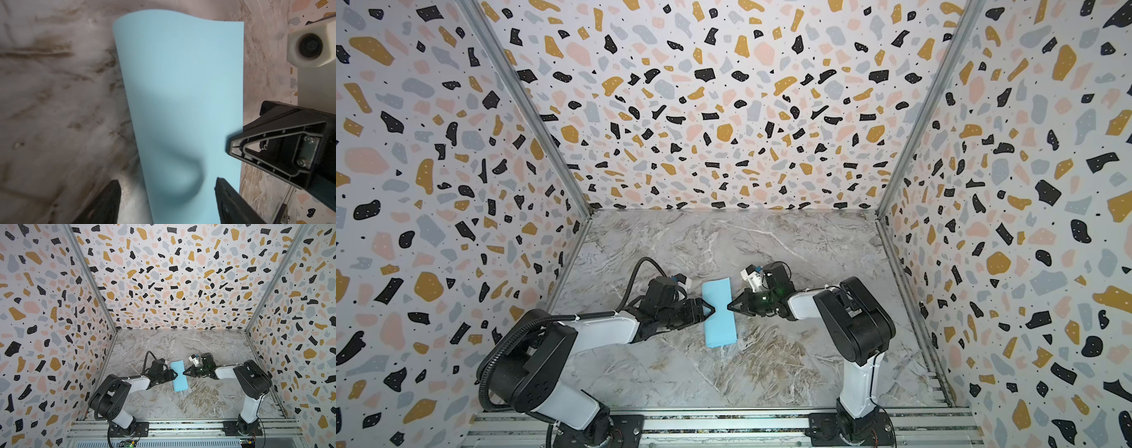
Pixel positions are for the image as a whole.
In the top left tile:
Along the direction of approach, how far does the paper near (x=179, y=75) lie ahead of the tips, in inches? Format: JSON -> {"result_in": 1.2}
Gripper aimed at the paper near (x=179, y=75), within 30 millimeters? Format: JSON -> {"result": false}
